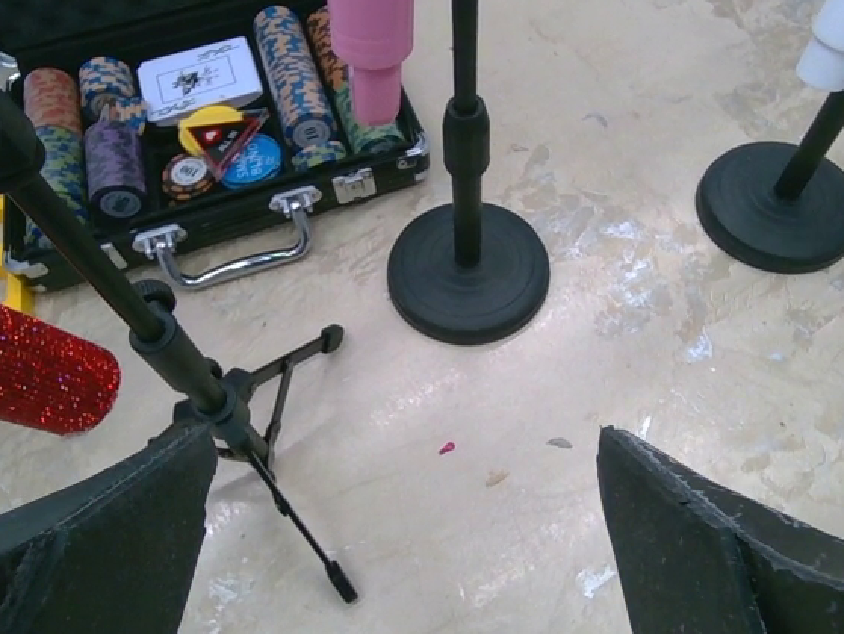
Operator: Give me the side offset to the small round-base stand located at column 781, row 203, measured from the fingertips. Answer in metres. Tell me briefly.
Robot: 0.24 m to the right or so.
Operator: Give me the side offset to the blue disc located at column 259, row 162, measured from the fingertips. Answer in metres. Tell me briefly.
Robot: 0.13 m to the left or so.
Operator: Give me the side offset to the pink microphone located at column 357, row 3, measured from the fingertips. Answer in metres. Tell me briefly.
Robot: 0.02 m to the left or so.
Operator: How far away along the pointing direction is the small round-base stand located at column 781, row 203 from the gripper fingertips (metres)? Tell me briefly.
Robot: Something like 0.28 m.
